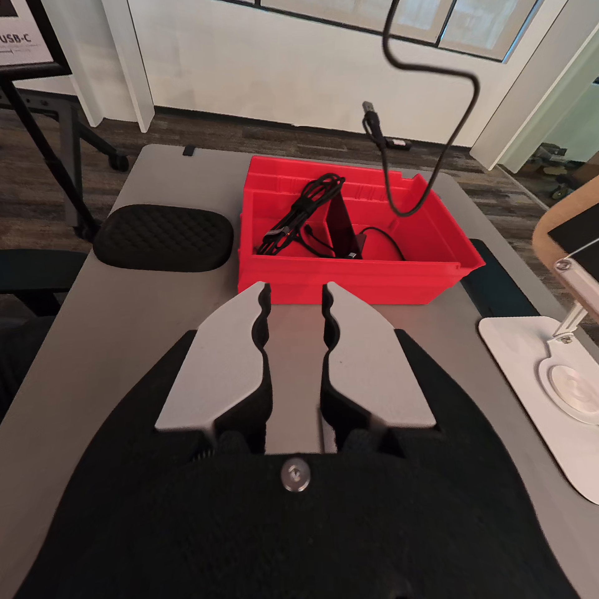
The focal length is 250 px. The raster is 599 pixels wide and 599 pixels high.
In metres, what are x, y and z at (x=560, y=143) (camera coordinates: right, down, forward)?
(3.076, -1.843, 2.966)

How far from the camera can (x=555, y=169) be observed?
2885mm

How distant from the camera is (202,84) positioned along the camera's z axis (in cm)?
213.8

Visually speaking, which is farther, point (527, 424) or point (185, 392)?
point (527, 424)

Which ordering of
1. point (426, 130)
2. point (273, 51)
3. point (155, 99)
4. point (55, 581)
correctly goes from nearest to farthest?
1. point (55, 581)
2. point (273, 51)
3. point (155, 99)
4. point (426, 130)

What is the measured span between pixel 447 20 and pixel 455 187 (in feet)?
8.618

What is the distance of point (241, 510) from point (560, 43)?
3.665 m

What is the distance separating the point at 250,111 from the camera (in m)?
2.340

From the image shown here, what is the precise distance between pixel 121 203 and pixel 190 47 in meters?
2.435

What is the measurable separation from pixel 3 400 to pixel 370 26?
309.0 cm

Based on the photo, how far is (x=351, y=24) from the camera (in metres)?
2.031

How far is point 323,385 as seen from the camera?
0.246 feet

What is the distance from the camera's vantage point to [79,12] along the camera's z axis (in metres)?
1.613

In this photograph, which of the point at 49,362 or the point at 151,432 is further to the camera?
the point at 49,362

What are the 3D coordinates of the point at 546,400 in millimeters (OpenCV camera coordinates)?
(313, 128, 319)

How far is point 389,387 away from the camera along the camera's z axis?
7.3 cm

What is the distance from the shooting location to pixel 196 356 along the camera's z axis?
0.083m
